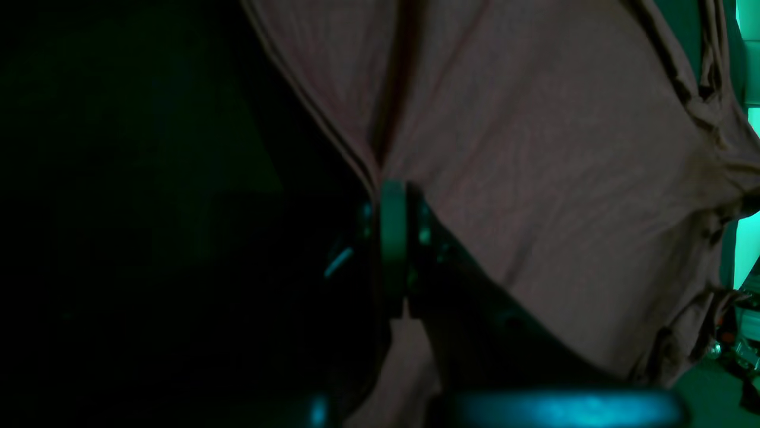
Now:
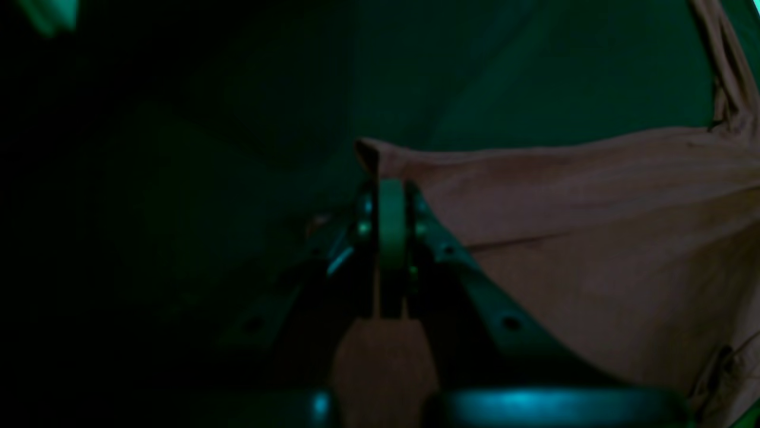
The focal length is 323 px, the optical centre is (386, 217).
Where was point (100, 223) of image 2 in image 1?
out of view
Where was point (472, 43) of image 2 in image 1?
out of view
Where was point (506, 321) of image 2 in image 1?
on the gripper
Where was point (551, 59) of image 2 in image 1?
out of view
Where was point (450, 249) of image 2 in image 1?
on the gripper
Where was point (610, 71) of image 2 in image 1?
out of view
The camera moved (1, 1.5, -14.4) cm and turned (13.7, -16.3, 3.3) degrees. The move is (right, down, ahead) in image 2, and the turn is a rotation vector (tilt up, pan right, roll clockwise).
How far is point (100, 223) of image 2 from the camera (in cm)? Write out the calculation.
Match in image 1: out of view, so can't triangulate
Depth ≈ 19.7 cm
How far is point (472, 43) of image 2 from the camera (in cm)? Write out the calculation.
Match in image 1: out of view, so can't triangulate
Depth ≈ 27.1 cm
